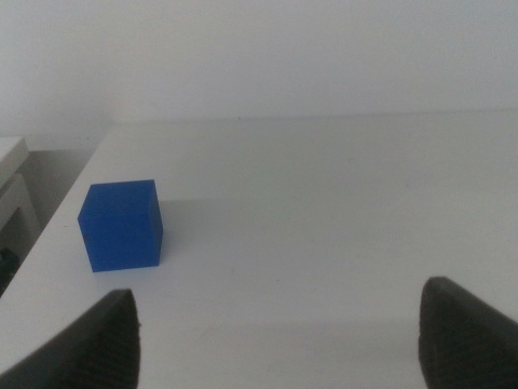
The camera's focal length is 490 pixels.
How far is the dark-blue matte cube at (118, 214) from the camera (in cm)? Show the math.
Real size: about 6.9 cm
Opposite edges: (116, 183), (124, 268)
Size in the image = sqrt((124 - 116)^2 + (268 - 183)^2) = 85 px
Distance = focal length * real size / size in the image = 490 * 6.9 / 85 = 39.8 cm
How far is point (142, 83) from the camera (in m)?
0.610
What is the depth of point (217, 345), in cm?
31.6
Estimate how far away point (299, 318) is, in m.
0.332
